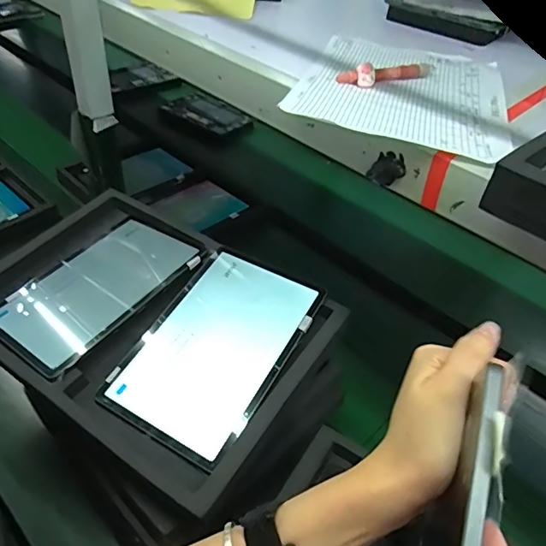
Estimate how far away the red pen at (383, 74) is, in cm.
52.8
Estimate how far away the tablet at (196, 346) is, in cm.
56.9
